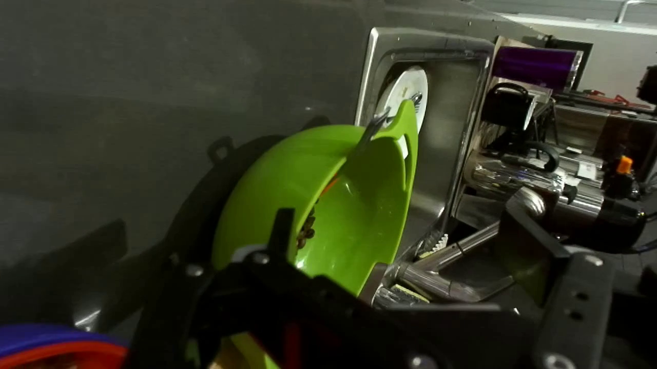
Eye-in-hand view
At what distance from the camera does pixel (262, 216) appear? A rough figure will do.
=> 20 centimetres.
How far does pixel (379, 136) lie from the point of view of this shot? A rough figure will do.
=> 25 centimetres.
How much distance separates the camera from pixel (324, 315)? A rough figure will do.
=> 8 centimetres.
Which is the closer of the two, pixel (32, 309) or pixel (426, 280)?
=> Pixel (32, 309).
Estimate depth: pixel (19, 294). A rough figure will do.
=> 18 centimetres.
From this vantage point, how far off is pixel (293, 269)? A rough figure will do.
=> 11 centimetres.
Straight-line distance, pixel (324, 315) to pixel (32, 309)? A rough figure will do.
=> 18 centimetres.
